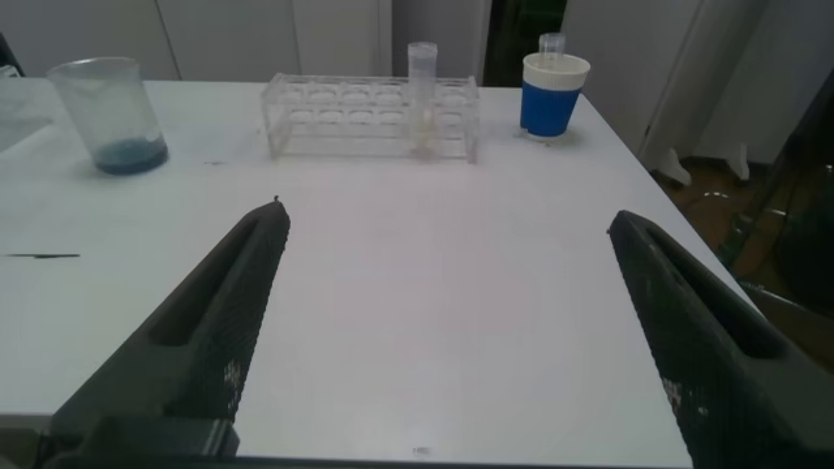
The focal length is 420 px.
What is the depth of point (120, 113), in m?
0.420
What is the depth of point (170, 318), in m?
0.079
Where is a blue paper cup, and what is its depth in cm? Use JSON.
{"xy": [551, 86], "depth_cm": 48.7}
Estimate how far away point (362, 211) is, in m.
0.414
